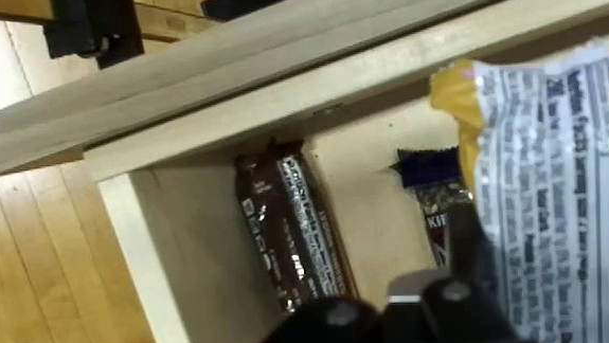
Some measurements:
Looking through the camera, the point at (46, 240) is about 129 cm away.
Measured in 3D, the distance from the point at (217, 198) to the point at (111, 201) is 7 cm.
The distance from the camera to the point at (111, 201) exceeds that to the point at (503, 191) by 15 cm.
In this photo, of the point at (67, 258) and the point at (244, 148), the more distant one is the point at (67, 258).
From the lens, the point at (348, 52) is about 25 cm away.
